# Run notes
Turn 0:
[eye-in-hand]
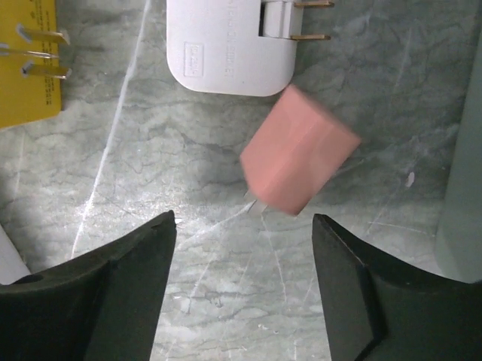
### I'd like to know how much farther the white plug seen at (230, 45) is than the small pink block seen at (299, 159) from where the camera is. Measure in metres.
0.030 m.

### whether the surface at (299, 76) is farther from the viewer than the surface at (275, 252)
No.

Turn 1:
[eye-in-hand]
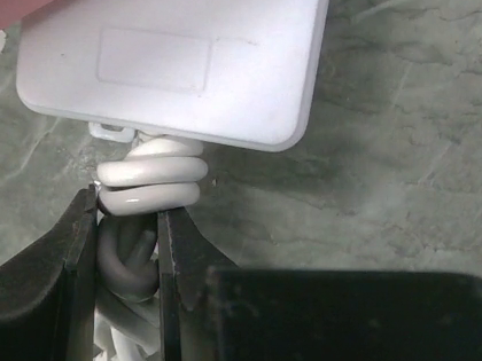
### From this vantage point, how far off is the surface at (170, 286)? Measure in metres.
0.082 m.

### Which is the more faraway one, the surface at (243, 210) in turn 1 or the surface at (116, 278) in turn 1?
The surface at (243, 210) in turn 1.

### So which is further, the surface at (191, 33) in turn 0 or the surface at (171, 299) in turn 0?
The surface at (171, 299) in turn 0.

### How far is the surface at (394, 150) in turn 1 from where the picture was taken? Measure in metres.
0.149 m.

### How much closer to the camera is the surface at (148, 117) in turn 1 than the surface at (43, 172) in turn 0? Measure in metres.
0.059 m.

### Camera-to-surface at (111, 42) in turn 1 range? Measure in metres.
0.119 m.

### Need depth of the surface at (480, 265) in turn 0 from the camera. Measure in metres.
0.134 m.

